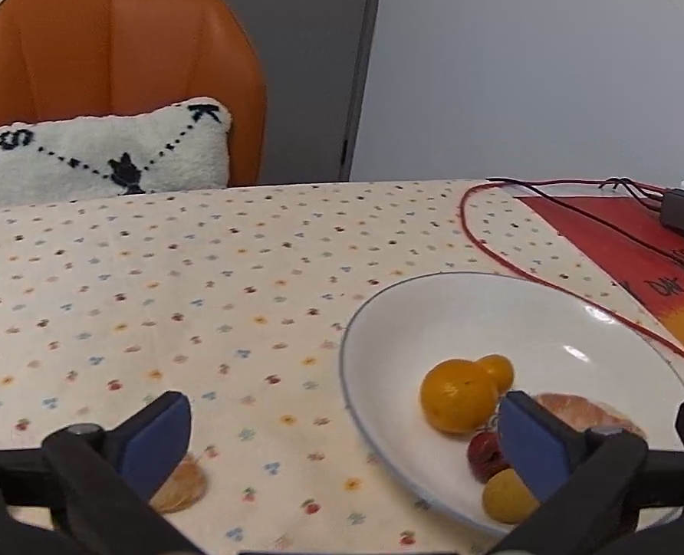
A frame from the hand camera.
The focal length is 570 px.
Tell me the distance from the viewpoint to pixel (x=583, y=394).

Its depth is about 322 millimetres.

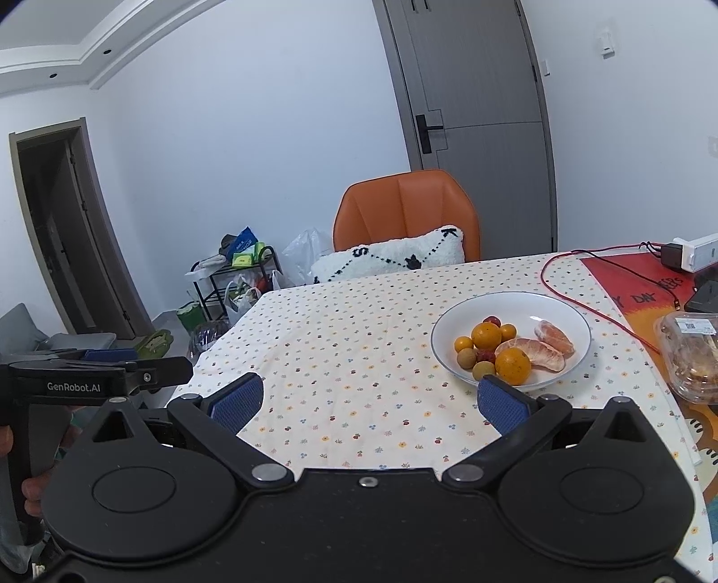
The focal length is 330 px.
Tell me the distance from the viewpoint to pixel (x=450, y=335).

Its depth is about 437 millimetres.

